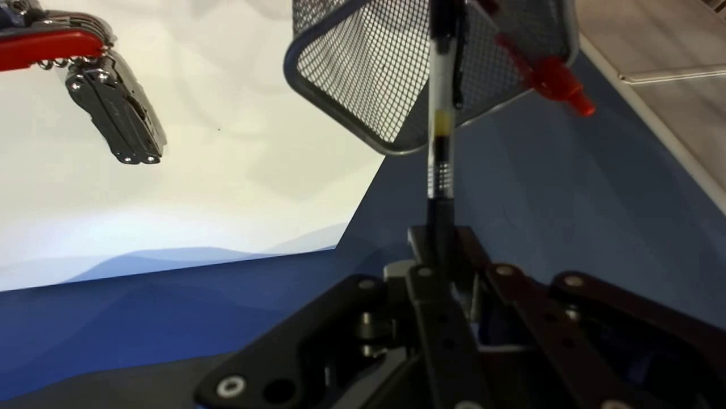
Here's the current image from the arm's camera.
**Question:** Give me the range from the camera to the surface at (435, 162).
a) 11 inches
b) 19 inches
c) 6 inches
**Answer:** c

**Question:** distance camera the surface at (658, 134)
a) 13 inches
b) 24 inches
c) 6 inches
d) 47 inches
**Answer:** b

**Question:** Which sits further from the lens, the surface at (53, 20) or the surface at (199, 191)?
a) the surface at (53, 20)
b) the surface at (199, 191)
**Answer:** b

**Question:** At what distance from the camera does the surface at (317, 193) appear?
a) 38 inches
b) 18 inches
c) 26 inches
d) 13 inches
**Answer:** b

**Question:** closer to camera: the surface at (289, 186) or the surface at (519, 71)?
a) the surface at (519, 71)
b) the surface at (289, 186)
**Answer:** a

